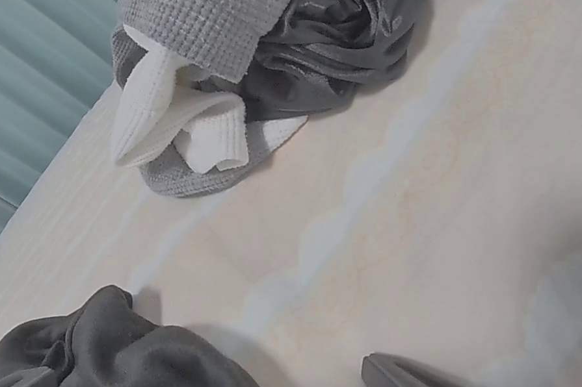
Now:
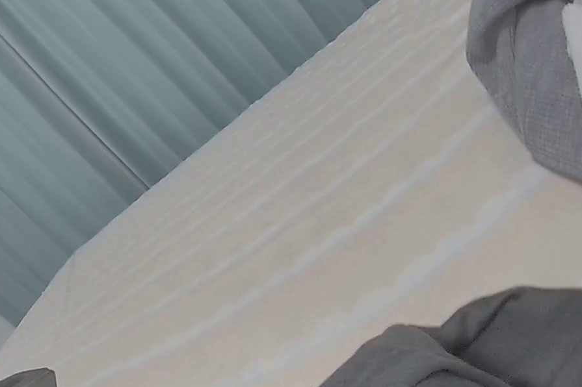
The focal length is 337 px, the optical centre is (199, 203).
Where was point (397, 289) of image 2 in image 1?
[77, 283]
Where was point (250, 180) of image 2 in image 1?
[58, 199]
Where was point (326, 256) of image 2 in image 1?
[63, 263]
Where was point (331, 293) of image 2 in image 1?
[57, 290]
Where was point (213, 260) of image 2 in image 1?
[25, 276]
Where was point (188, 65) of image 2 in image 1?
[28, 85]
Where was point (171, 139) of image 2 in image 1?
[29, 158]
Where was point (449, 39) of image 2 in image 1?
hidden
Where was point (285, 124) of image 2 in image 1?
[89, 139]
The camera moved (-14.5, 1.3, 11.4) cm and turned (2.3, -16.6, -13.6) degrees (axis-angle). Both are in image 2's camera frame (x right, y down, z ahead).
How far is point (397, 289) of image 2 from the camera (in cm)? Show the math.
In image 1: (77, 283)
Lens distortion: too large to triangulate
Depth ≈ 16.8 cm
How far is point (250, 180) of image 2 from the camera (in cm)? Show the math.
In image 1: (58, 199)
Lens distortion: too large to triangulate
Depth ≈ 49.0 cm
